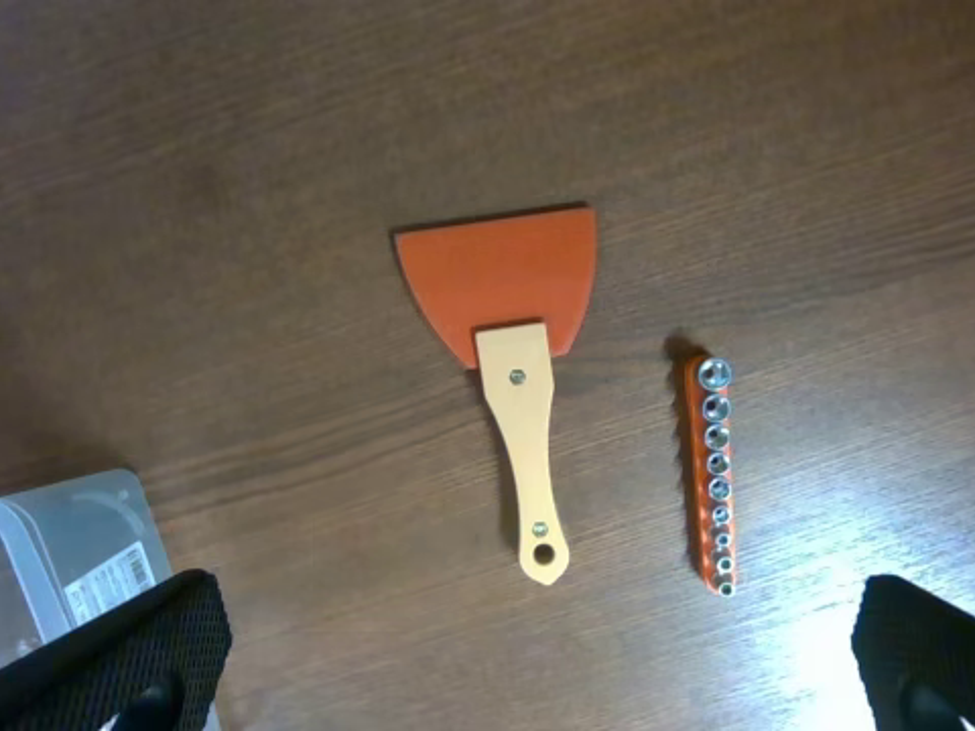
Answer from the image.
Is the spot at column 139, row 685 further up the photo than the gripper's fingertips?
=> No.
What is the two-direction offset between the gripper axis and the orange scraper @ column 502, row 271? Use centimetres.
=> The gripper should go 1.7 centimetres left and 2.2 centimetres down.
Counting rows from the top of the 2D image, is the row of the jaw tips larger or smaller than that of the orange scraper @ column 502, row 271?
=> The row number is larger for the jaw tips.
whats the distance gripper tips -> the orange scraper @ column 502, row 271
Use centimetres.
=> Estimated at 24.2 centimetres.
